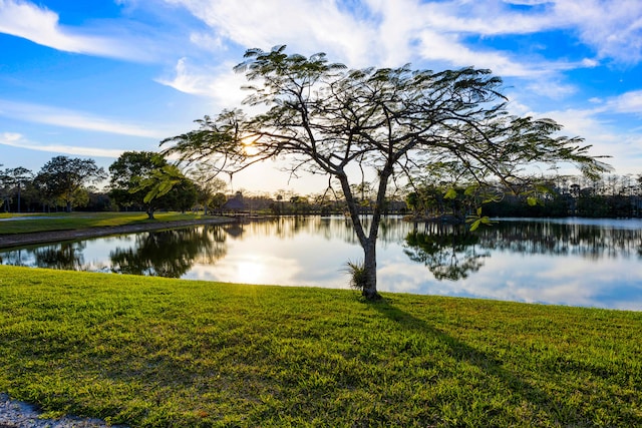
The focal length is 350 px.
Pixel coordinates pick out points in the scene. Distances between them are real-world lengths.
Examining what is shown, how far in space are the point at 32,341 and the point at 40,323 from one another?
609 millimetres

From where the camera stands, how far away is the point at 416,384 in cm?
310

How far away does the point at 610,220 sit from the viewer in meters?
51.6

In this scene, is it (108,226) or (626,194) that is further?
(626,194)

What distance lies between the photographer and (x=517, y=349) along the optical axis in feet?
12.6

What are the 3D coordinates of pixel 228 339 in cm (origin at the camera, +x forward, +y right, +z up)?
(414, -110, -149)

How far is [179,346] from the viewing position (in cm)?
394

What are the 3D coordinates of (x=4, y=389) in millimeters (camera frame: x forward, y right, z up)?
(3131, -2847, -1579)

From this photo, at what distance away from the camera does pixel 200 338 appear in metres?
4.17

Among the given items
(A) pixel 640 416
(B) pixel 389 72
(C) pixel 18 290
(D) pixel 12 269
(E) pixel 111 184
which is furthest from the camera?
(E) pixel 111 184

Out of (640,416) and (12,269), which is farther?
(12,269)

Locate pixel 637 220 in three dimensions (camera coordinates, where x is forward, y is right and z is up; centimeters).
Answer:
(5219, 4746, -90)

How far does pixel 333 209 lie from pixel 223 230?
33308 millimetres

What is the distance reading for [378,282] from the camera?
37.6 feet

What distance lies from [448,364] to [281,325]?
2.15 m

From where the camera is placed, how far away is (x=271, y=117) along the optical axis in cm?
543

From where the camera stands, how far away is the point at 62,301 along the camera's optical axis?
18.7 feet

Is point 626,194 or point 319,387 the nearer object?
point 319,387

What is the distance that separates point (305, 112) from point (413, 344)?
378 cm

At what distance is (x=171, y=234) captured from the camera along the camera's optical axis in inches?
1195

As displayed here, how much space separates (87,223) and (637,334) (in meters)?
36.7

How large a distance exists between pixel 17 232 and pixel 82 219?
1155cm

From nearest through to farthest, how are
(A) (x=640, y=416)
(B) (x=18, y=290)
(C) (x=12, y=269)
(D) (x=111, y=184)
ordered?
1. (A) (x=640, y=416)
2. (B) (x=18, y=290)
3. (C) (x=12, y=269)
4. (D) (x=111, y=184)
